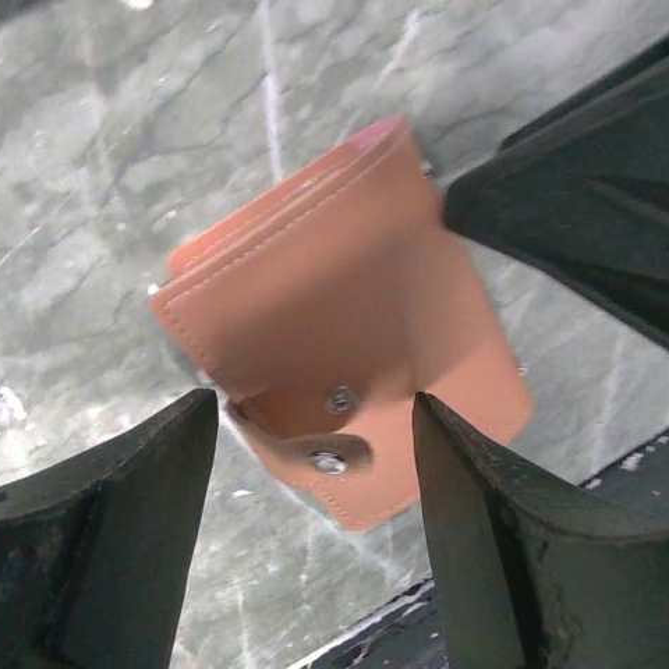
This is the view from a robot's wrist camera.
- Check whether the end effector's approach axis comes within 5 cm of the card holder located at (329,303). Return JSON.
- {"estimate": true}
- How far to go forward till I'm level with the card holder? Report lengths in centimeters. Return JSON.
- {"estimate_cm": 1.4}
